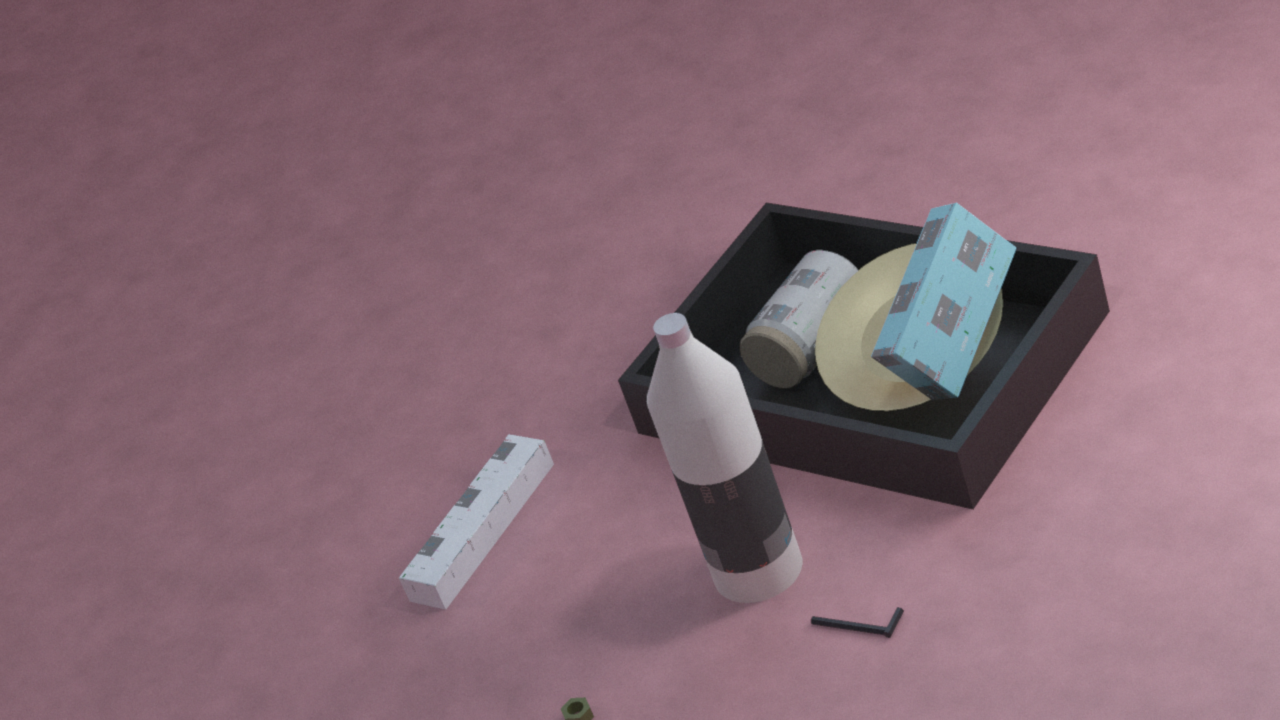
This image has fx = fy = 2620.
1. Report the depth value at the bottle at 721,467. I need it in feet. Digits only.
7.8
2. Now find how far the nut at 576,707 is from the box at 944,302. I need it in feet. Digits only.
1.7
3. How far does the box at 944,302 lie from the point of view of this shot? I need it in feet. Digits only.
8.3
4. Give the depth of the hex key at 861,626 relative to the camera. I need it in feet. Digits only.
7.9
5. What is the depth value of the nut at 576,707? I need it in feet. Digits only.
8.0
6. Camera distance of the spot at 1150,330? I need it in feet. Digits only.
8.6
